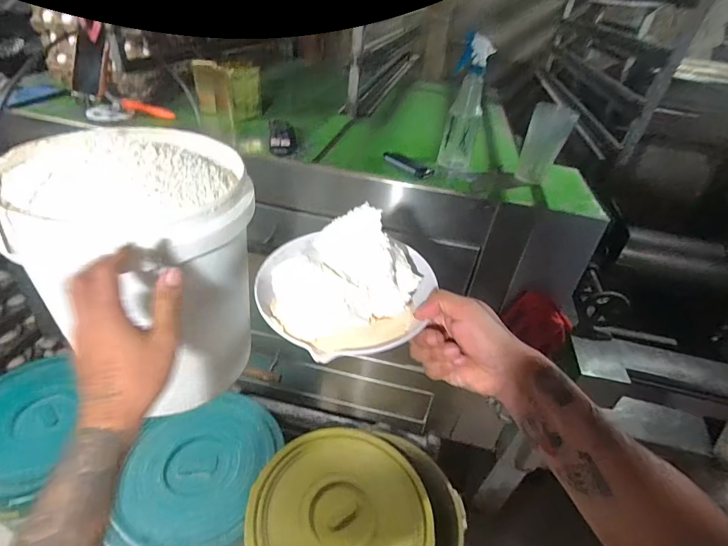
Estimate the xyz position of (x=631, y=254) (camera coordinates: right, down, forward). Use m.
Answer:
(1.154, -0.081, 1.742)

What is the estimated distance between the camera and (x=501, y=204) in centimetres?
78.9

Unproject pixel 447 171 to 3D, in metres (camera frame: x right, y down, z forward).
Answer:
(0.176, -0.213, 0.848)

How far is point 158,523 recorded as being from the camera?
949 mm

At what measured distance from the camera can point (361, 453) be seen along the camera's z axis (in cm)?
103.4

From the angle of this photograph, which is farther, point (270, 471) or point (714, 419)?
point (714, 419)

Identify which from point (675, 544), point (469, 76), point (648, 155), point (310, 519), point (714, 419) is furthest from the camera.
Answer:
point (648, 155)

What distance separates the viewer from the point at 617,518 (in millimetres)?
343

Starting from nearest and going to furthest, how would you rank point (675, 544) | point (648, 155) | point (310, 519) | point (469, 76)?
point (675, 544) < point (469, 76) < point (310, 519) < point (648, 155)

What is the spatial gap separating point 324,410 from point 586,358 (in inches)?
30.02

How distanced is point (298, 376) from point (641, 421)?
113.6cm

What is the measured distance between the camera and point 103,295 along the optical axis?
1.126 ft

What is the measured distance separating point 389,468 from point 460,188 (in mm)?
706

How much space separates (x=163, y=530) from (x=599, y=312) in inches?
48.83

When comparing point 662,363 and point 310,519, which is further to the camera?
point 662,363

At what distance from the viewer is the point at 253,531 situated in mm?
892

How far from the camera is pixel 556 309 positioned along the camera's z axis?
868 mm

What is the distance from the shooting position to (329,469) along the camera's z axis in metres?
1.005

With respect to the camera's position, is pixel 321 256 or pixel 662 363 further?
pixel 662 363

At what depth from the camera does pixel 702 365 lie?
3.712 ft

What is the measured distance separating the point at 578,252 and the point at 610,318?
41.1 cm

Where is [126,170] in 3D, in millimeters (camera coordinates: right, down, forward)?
(-296, -128, 502)

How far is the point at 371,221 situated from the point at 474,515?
4.701ft
